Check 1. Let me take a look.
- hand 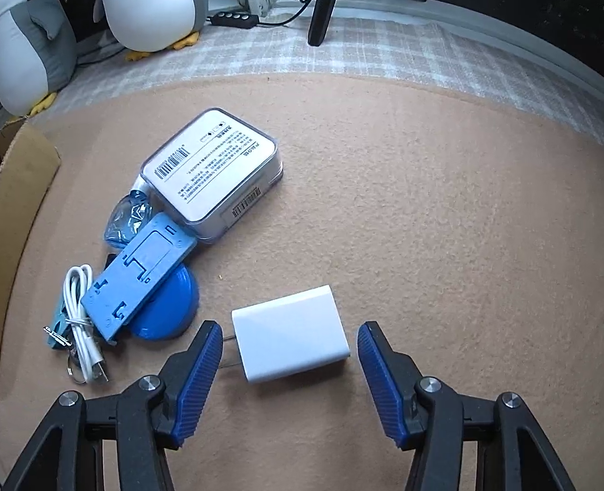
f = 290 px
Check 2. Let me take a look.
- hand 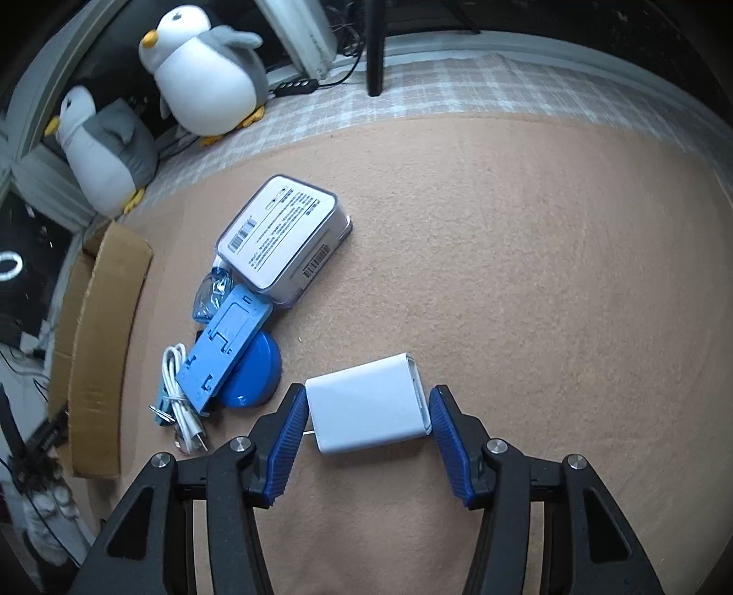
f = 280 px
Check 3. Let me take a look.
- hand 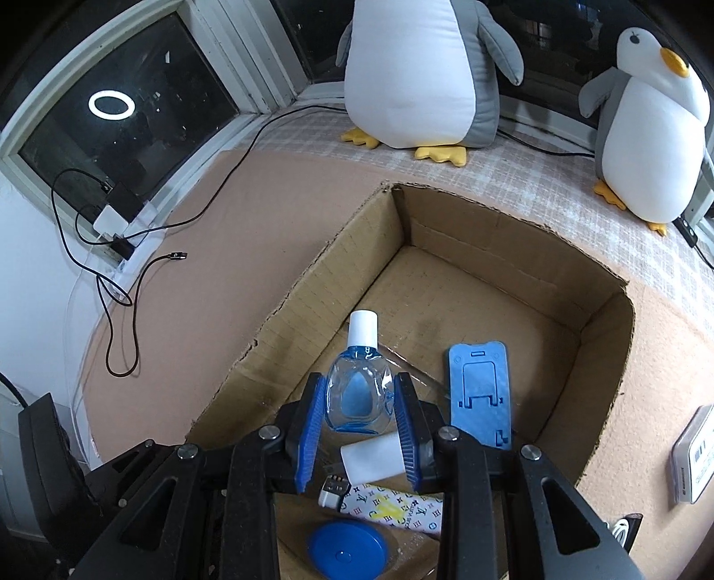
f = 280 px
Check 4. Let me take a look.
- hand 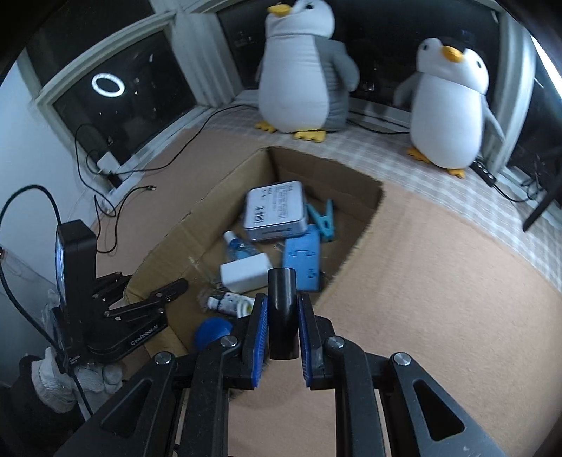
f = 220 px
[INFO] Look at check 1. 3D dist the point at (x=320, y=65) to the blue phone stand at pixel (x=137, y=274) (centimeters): 23
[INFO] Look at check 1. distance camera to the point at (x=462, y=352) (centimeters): 13
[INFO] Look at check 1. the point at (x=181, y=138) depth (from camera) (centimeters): 17
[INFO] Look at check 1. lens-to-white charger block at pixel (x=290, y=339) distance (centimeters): 12
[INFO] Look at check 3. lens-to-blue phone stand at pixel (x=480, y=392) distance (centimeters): 15
